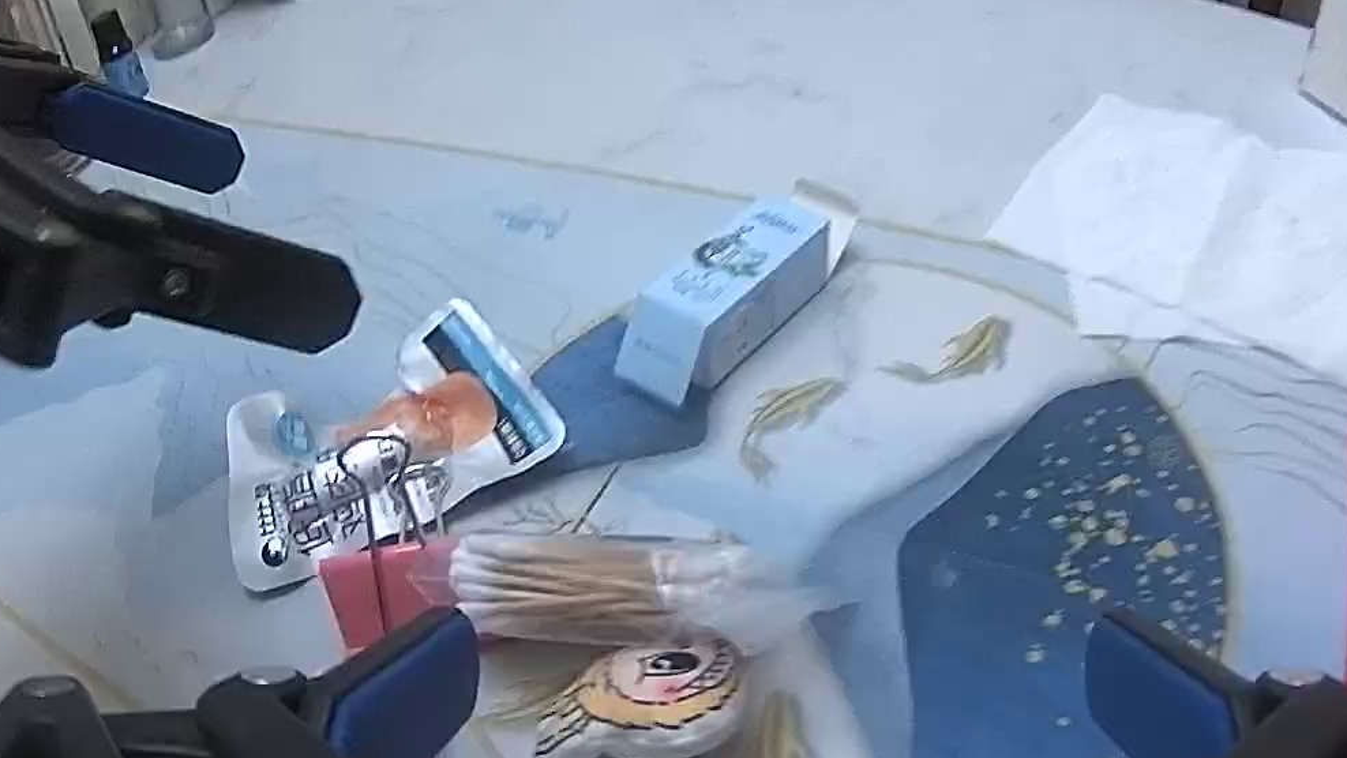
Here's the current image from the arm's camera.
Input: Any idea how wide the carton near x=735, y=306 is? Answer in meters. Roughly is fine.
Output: It's about 0.04 meters across.
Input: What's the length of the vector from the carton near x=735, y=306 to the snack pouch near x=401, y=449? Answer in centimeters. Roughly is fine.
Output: Close to 12 centimeters.
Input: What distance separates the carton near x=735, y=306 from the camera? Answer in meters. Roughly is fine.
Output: The depth is 0.33 meters.
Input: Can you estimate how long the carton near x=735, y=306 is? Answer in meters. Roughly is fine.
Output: Looks like 0.09 meters.
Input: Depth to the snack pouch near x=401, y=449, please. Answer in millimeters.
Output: Roughly 309 millimeters from the viewpoint.
